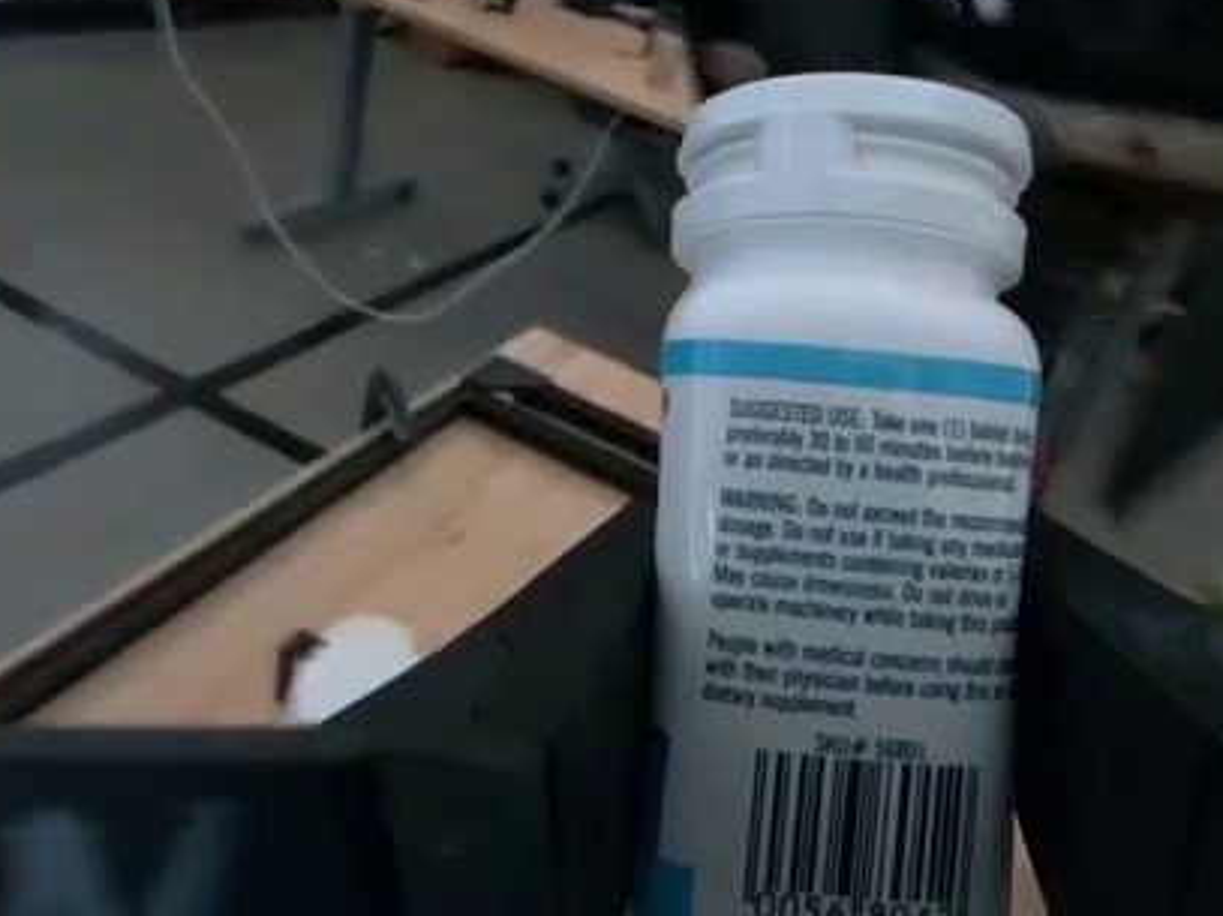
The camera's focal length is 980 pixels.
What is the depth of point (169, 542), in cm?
167.2
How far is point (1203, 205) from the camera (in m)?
0.19
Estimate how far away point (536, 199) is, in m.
3.43
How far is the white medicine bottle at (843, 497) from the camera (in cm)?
9.0
